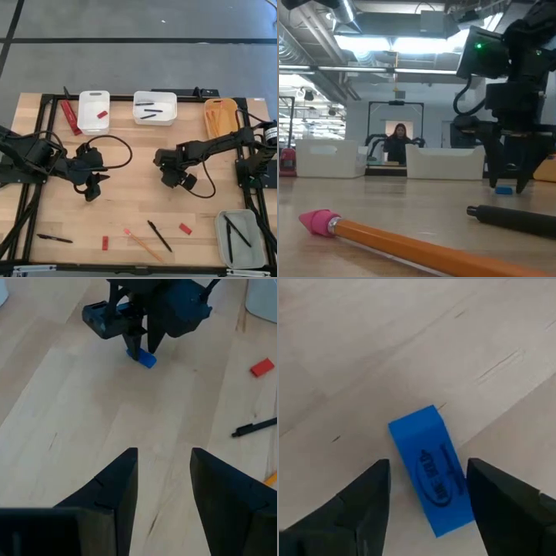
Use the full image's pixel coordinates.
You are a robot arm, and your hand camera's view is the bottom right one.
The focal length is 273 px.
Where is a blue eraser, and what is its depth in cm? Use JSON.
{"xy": [432, 480], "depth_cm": 10.4}
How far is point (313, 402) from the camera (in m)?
0.10
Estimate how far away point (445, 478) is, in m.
0.10
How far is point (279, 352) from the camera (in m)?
0.10
